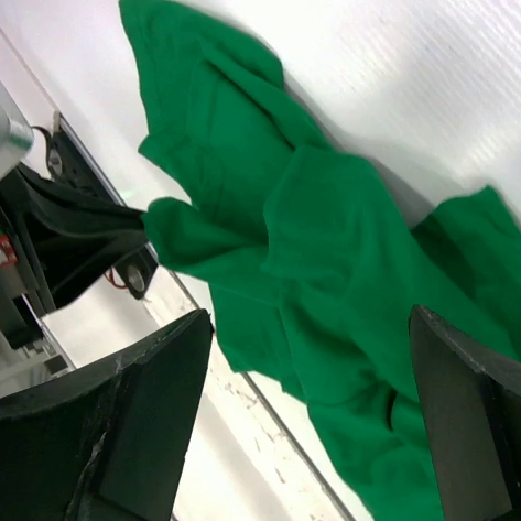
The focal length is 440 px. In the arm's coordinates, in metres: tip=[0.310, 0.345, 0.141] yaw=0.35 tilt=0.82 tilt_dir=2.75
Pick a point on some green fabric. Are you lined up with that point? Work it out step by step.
Green fabric: pixel (306, 253)
Spot straight below the gripper: (442, 239)
Gap right in the picture: about -0.058 m
Gap up in the picture: about -0.008 m
Picture right, in the arm's axes = (cos(yaw), sin(yaw)) = (cos(0.35), sin(0.35)) = (0.939, 0.343)
Picture up, in the arm's axes = (-sin(yaw), cos(yaw)) = (-0.343, 0.939)
Move = gap right * picture right + gap up * picture up = -0.058 * (0.939, 0.343) + (-0.008) * (-0.343, 0.939) = (-0.052, -0.027) m
Goal = tip + move = (0.310, 0.345) + (-0.052, -0.027) = (0.258, 0.318) m
Distance to move = sqrt((-0.052)^2 + (-0.027)^2) = 0.059 m
Lined up (within 0.02 m)? 0.059 >= 0.02, so no
